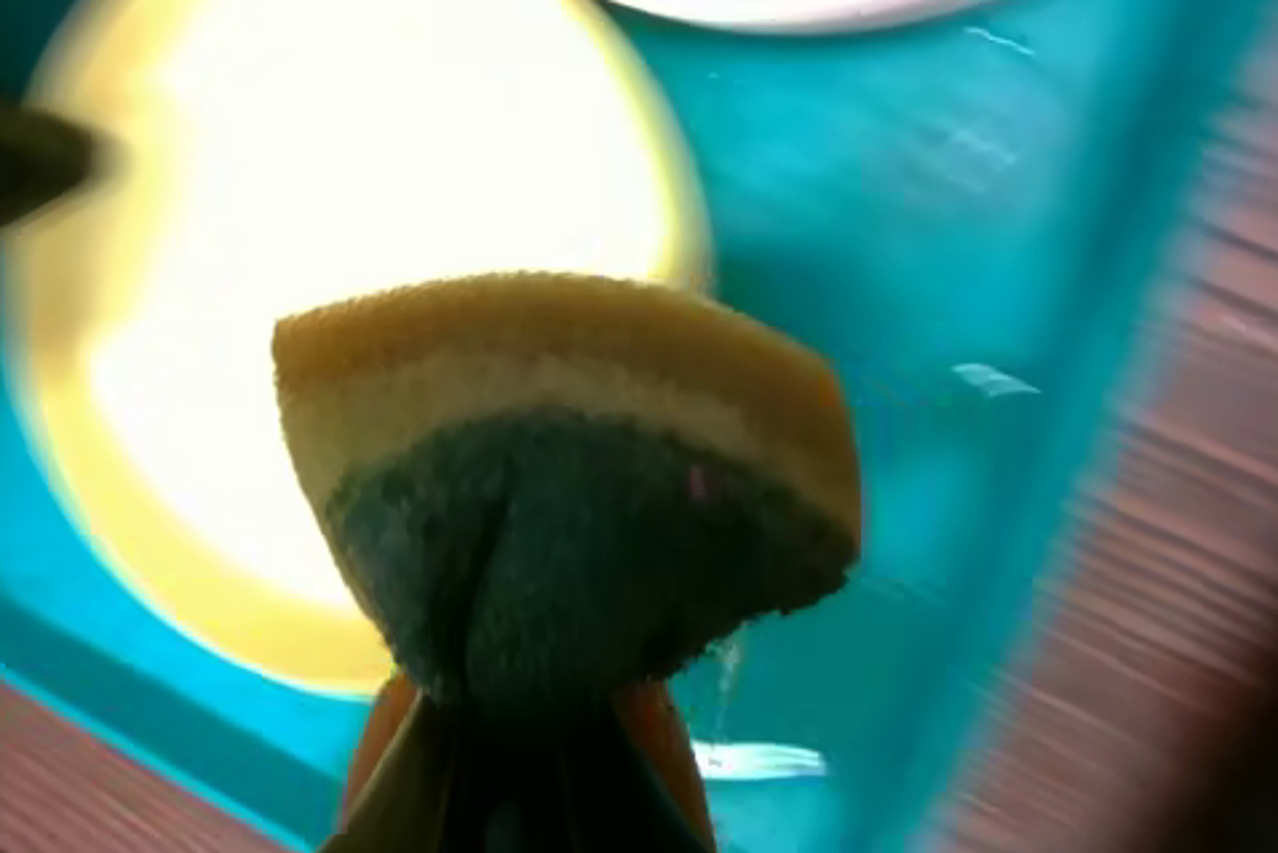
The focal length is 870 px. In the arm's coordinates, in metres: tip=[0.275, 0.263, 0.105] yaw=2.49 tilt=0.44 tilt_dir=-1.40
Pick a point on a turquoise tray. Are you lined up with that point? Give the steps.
Turquoise tray: at (950, 161)
Going straight down, the gripper lands at: (671, 465)
Offset right in the picture ~ 0.053 m
Offset up in the picture ~ 0.066 m
Picture right, in the arm's axes = (cos(yaw), sin(yaw)) = (cos(2.49), sin(2.49)) = (-0.795, 0.606)
Picture up, in the arm's axes = (-sin(yaw), cos(yaw)) = (-0.606, -0.795)
Move = offset right * picture right + offset up * picture up = 0.053 * (-0.795, 0.606) + 0.066 * (-0.606, -0.795) = (-0.082, -0.020) m
Target = tip + move = (0.275, 0.263) + (-0.082, -0.020) = (0.193, 0.243) m
Distance to move = sqrt((-0.082)**2 + (-0.020)**2) = 0.084 m
Lined up (within 0.02 m)? 0.084 >= 0.02, so no
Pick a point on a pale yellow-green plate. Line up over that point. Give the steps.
Pale yellow-green plate: at (378, 118)
Going straight down, the gripper lands at: (671, 465)
Offset right in the picture ~ -0.073 m
Offset up in the picture ~ 0.079 m
Picture right, in the arm's axes = (cos(yaw), sin(yaw)) = (cos(2.49), sin(2.49)) = (-0.795, 0.606)
Picture up, in the arm's axes = (-sin(yaw), cos(yaw)) = (-0.606, -0.795)
Move = offset right * picture right + offset up * picture up = -0.073 * (-0.795, 0.606) + 0.079 * (-0.606, -0.795) = (0.010, -0.107) m
Target = tip + move = (0.275, 0.263) + (0.010, -0.107) = (0.285, 0.156) m
Distance to move = sqrt(0.010**2 + (-0.107)**2) = 0.107 m
Lined up already (within 0.02 m)? 0.107 >= 0.02, so no
